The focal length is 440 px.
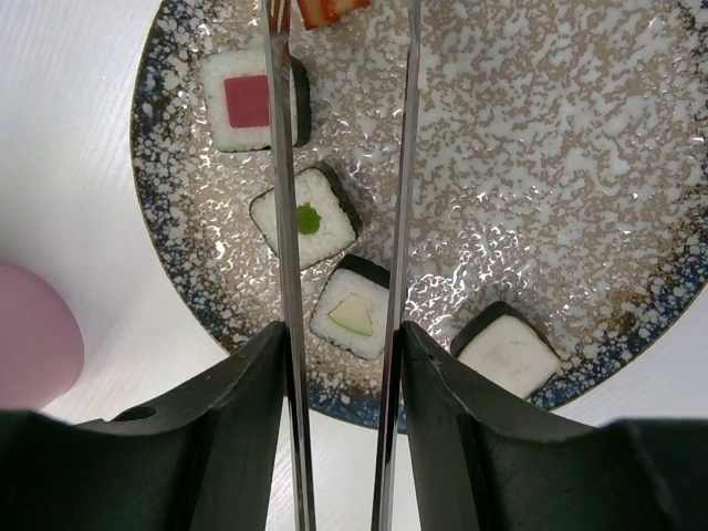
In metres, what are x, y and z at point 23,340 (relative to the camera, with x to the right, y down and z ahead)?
(-0.190, 0.041, 0.246)

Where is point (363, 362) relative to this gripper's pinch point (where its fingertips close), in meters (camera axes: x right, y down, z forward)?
(0.009, 0.033, 0.098)

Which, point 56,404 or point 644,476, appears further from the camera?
point 56,404

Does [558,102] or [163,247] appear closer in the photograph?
[558,102]

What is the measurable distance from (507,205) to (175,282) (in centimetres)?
17.7

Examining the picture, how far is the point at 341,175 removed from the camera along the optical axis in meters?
0.215

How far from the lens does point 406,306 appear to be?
0.761 feet

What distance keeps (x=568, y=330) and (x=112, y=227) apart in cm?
25.9

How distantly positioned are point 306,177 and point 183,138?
7.3 cm

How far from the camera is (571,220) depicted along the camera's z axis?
20.4 cm

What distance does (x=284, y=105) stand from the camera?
0.183 meters

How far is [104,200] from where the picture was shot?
0.810 ft

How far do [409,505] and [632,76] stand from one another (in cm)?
27.0

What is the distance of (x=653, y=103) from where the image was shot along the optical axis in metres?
0.182

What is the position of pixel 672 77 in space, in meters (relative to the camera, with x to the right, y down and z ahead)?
(0.131, -0.079, 0.177)

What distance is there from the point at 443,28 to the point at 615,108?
0.271 ft

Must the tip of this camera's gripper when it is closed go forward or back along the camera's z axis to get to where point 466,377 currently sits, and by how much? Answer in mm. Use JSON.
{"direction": "back", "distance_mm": 55}

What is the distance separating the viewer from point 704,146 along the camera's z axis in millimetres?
180

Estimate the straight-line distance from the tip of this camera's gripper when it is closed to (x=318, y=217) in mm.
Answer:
70

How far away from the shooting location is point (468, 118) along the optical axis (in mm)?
197

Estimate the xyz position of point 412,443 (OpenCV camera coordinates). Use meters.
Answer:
(0.016, 0.048, 0.120)

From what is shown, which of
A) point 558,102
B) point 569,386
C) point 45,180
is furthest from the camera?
point 45,180

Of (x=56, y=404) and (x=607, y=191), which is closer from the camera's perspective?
(x=607, y=191)

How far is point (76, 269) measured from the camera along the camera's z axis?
0.874 ft

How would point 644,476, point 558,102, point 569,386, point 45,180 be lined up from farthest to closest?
1. point 45,180
2. point 569,386
3. point 558,102
4. point 644,476

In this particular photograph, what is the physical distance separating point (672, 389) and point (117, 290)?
0.322m

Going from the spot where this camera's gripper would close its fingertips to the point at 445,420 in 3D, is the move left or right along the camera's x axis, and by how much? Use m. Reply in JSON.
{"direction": "right", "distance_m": 0.020}
